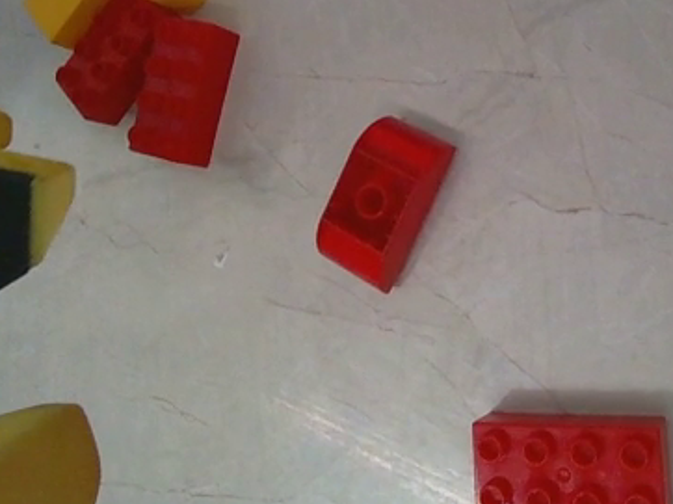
If the flat red brick seen at (573, 471) were pushed directly toward the centre of the photo, which way would it move in the image, left or right? left
To slide the flat red brick seen at (573, 471) away from the centre of the photo, which side of it should I push, left or right? left
